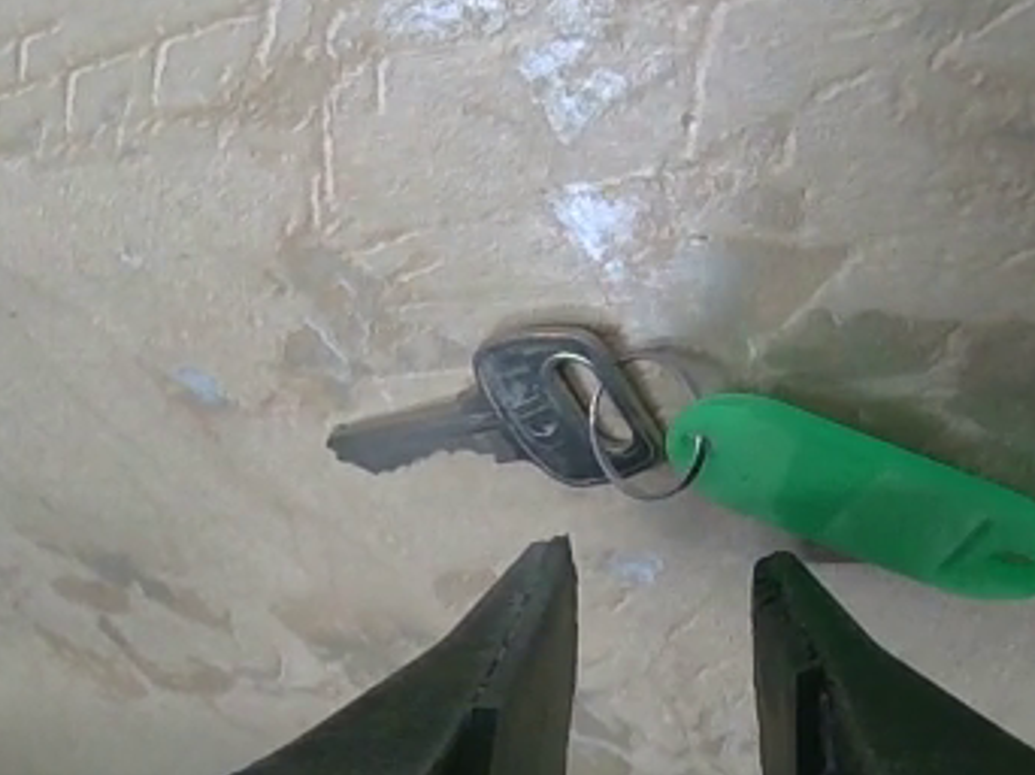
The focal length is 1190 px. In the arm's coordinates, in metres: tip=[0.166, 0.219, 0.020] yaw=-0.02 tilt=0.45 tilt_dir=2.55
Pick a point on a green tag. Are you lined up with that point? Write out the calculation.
Green tag: pixel (882, 497)
Spot straight below the gripper: (695, 525)
Error right in the image ≈ 0.025 m
Error up in the image ≈ 0.015 m
Image right, in the arm's axes = (cos(yaw), sin(yaw)) = (cos(-0.02), sin(-0.02)) = (1.000, -0.020)
Image up, in the arm's axes = (-sin(yaw), cos(yaw)) = (0.020, 1.000)
Move = error right × image right + error up × image up = 0.025 × (1.000, -0.020) + 0.015 × (0.020, 1.000) = (0.025, 0.014) m
New position = tip + move = (0.166, 0.219) + (0.025, 0.014) = (0.191, 0.233) m
Length of the move = √(0.025² + 0.014²) = 0.029 m
Lined up (within 0.02 m)? 0.029 ≥ 0.02, so no
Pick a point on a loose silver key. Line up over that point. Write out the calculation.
Loose silver key: pixel (494, 416)
Spot straight below the gripper: (695, 525)
Error right in the image ≈ -0.028 m
Error up in the image ≈ 0.011 m
Image right, in the arm's axes = (cos(yaw), sin(yaw)) = (cos(-0.02), sin(-0.02)) = (1.000, -0.020)
Image up, in the arm's axes = (-sin(yaw), cos(yaw)) = (0.020, 1.000)
Move = error right × image right + error up × image up = -0.028 × (1.000, -0.020) + 0.011 × (0.020, 1.000) = (-0.028, 0.012) m
New position = tip + move = (0.166, 0.219) + (-0.028, 0.012) = (0.138, 0.231) m
Length of the move = √((-0.028)² + 0.012²) = 0.030 m
Lined up already (within 0.02 m)? 0.030 ≥ 0.02, so no
